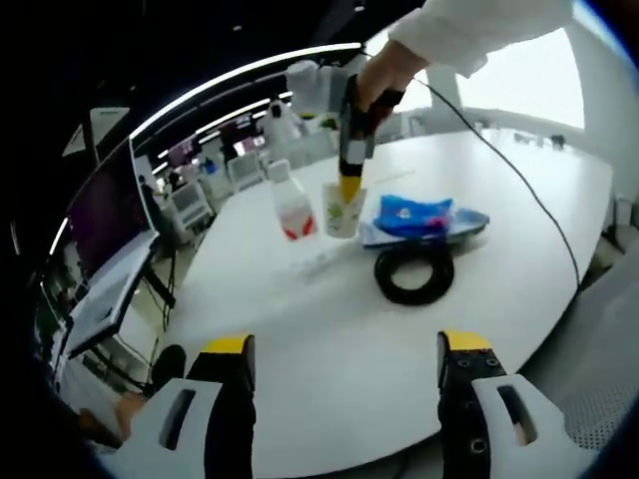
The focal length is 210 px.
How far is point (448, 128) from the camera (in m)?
2.502
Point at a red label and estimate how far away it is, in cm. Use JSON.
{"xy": [295, 222], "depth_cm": 29.6}
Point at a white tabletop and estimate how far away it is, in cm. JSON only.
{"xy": [329, 369], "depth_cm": 20.0}
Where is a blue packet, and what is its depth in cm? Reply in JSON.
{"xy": [413, 215], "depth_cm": 34.7}
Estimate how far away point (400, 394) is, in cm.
15.8
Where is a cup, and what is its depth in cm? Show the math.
Pixel: (341, 207)
Endpoints: (322, 208), (360, 215)
Size in pixels = sqrt((360 - 322)**2 + (215 - 208)**2) = 39 px
Physical size ~ 5.8 cm
Distance = focal length * physical size / size in pixels = 210 * 5.8 / 39 = 31.2 cm
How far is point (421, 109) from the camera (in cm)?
280.4
